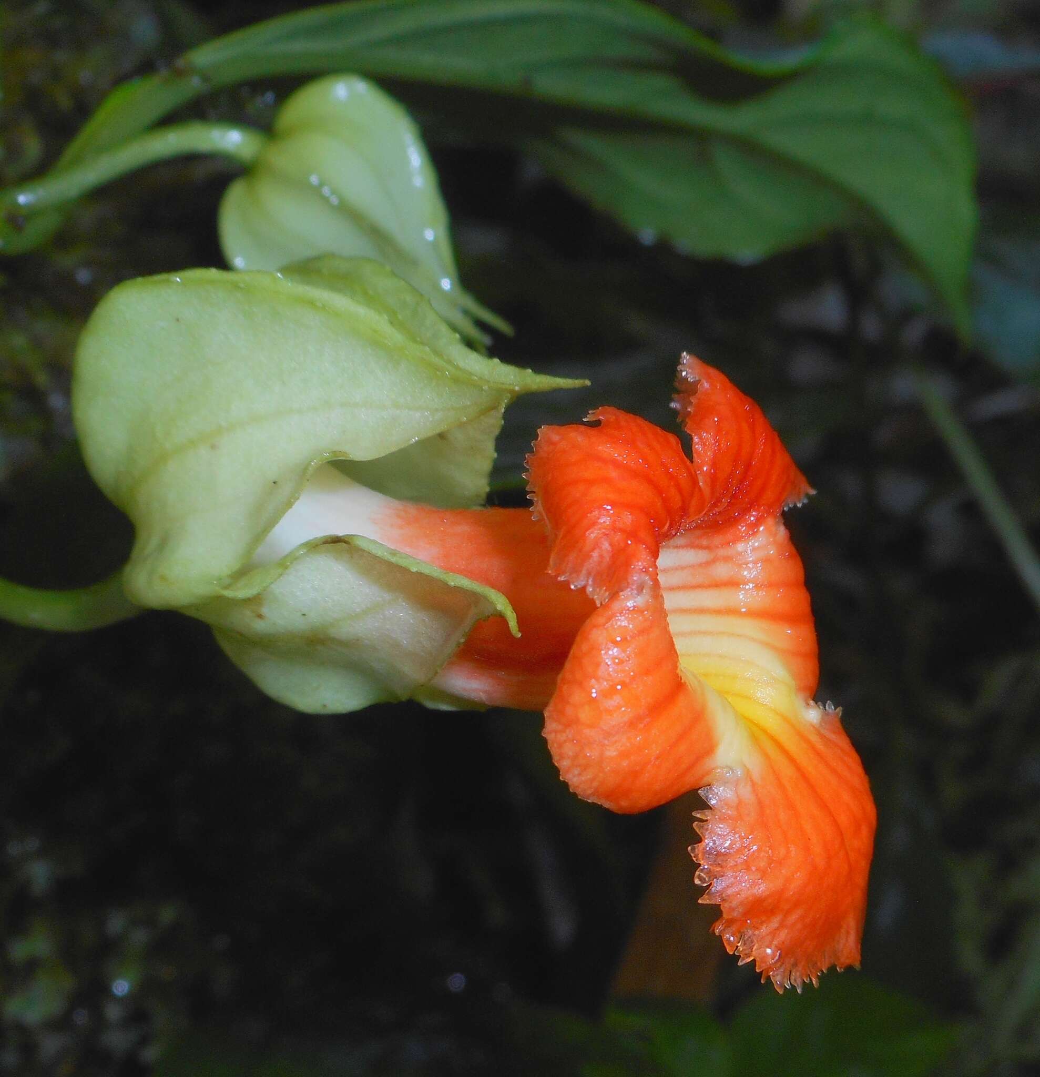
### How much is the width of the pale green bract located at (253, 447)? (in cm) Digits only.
3.1

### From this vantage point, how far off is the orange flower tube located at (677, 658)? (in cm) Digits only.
9.6

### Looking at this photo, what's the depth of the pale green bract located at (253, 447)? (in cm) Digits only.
10.0

